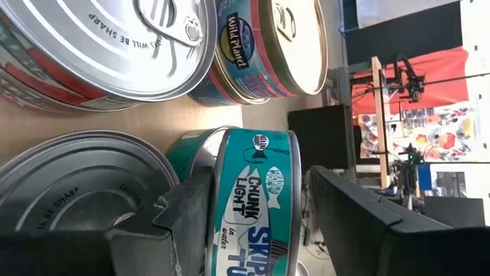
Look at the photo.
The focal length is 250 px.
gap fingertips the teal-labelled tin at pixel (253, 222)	0.9 inches
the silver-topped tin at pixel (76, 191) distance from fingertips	2.9 inches
